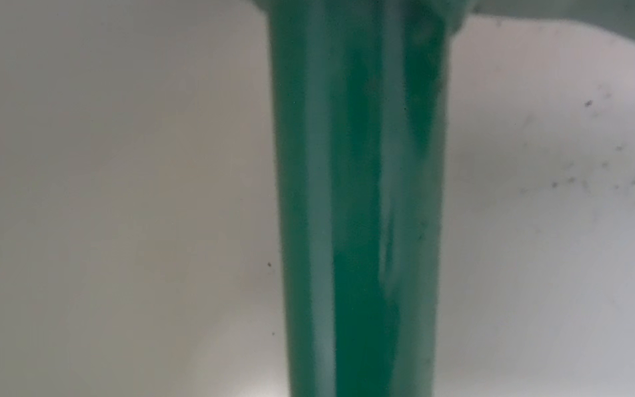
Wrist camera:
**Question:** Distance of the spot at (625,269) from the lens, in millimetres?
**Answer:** ~82 millimetres

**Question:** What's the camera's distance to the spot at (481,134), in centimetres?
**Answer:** ~8.4 centimetres

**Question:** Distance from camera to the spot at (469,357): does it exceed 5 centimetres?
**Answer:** Yes

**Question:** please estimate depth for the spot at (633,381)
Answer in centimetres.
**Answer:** ~8.4 centimetres

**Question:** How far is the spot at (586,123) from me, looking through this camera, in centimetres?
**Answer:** ~7.9 centimetres

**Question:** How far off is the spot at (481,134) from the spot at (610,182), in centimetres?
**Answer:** ~2.4 centimetres

